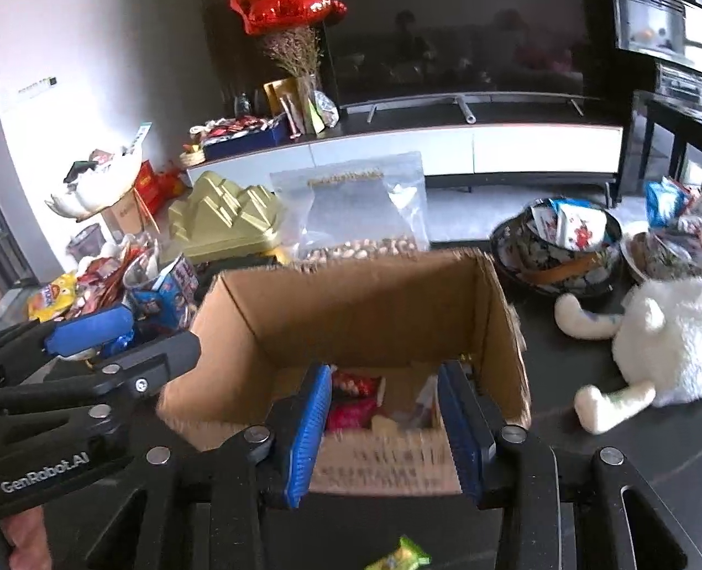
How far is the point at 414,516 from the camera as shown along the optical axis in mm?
239

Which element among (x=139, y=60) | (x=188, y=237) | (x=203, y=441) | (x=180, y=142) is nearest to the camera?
(x=203, y=441)

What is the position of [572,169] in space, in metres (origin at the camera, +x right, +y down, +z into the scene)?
(0.908, -0.482, 1.132)

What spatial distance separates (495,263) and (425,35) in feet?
4.114

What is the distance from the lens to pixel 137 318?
0.387 metres

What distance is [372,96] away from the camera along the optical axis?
1.384 m

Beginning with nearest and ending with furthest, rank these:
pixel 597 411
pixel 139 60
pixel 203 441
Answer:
pixel 203 441 < pixel 597 411 < pixel 139 60

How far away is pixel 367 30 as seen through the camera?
3.829ft

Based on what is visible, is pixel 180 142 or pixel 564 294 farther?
pixel 180 142

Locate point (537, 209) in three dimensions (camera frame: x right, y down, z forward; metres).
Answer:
(0.258, -0.107, 0.417)

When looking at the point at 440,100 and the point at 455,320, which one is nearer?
the point at 455,320

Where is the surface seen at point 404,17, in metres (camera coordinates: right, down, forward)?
(0.196, -1.132, 1.099)

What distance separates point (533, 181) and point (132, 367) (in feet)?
4.789

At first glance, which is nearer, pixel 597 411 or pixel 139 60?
pixel 597 411

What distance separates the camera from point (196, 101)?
8.907ft

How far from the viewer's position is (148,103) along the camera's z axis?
2168 mm

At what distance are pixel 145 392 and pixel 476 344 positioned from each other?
0.281 meters

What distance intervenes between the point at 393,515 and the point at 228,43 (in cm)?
190.5

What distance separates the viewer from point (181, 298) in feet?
1.285

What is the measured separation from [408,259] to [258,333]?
181 mm

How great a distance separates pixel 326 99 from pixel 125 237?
1.136 m

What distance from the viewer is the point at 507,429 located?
2.79 inches

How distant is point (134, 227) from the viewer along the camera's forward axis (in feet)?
6.636
